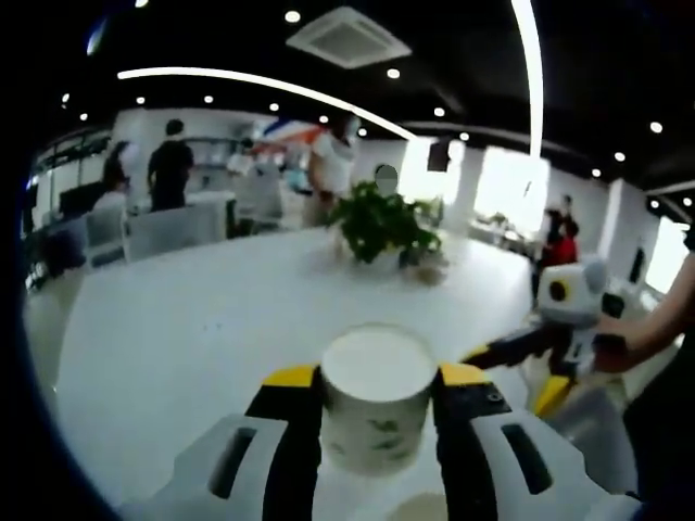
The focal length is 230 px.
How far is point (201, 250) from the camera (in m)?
0.789
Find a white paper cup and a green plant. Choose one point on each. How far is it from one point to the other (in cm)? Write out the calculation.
White paper cup: at (377, 368), depth ≈ 9.2 cm
Green plant: at (377, 223), depth ≈ 68.1 cm
Difference across the image ≈ 17.6 cm
Depth difference = 68.1 - 9.2 = 58.9 cm
Straight-line distance = sqrt(difference across the image^2 + depth difference^2) = sqrt(17.6^2 + 58.9^2) = 61.5 cm
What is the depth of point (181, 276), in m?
0.572
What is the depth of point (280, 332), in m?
0.460
